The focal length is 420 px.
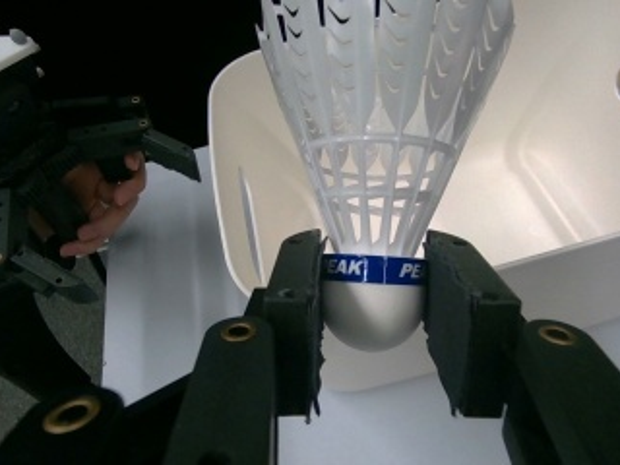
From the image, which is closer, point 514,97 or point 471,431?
point 471,431

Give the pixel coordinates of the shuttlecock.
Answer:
(376, 146)

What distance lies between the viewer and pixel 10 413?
37.33 inches

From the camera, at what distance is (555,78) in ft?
1.002

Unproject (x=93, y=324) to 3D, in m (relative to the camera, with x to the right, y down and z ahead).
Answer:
(-0.528, 0.226, 1.055)

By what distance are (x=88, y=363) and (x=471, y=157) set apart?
0.993 metres

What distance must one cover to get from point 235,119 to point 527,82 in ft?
0.732

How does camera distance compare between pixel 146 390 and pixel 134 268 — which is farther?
pixel 134 268

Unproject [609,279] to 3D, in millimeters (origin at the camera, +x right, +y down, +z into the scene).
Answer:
(142, 22, 191)

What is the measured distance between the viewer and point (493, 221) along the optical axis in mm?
323

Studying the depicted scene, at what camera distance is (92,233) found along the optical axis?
30.8cm

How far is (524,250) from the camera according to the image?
30.6 cm

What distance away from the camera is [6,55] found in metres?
0.216

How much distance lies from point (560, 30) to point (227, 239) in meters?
0.276

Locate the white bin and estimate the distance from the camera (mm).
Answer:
(597, 194), 298 mm

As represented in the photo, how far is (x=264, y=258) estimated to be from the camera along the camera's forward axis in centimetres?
24.5

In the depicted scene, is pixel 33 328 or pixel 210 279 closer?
pixel 210 279

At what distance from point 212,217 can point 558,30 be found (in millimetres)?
304

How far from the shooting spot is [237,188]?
22.3 centimetres
